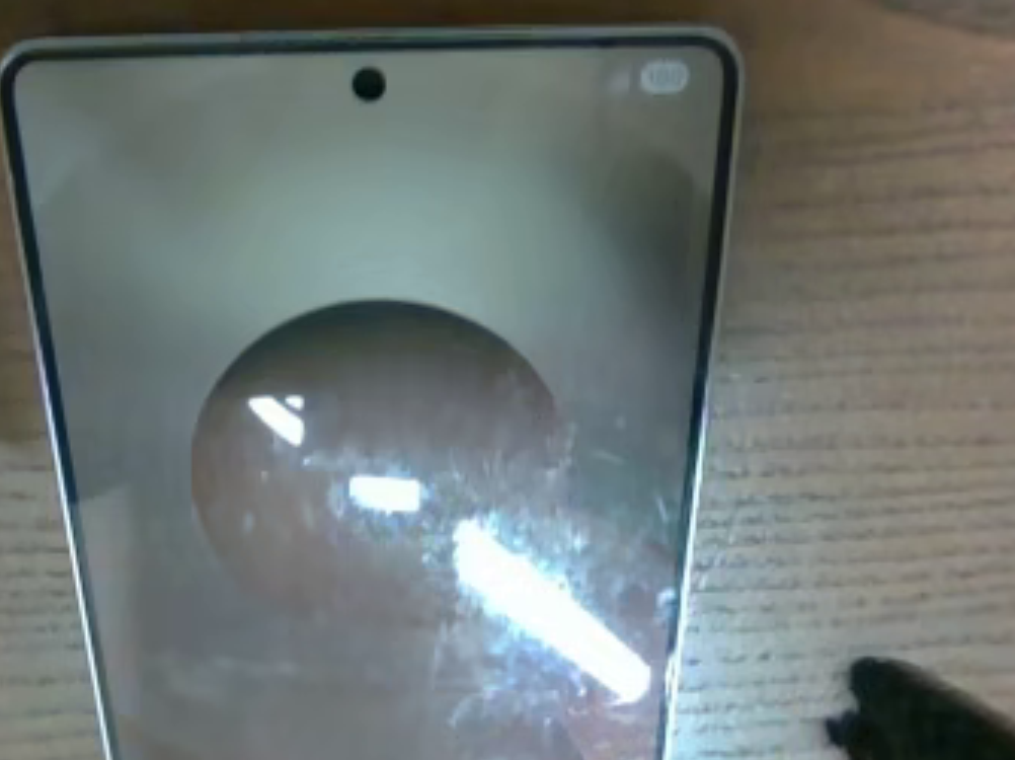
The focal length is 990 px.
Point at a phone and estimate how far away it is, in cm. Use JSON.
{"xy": [375, 226], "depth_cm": 11.1}
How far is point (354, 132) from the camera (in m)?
0.107
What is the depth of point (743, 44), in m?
0.110
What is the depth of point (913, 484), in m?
0.133
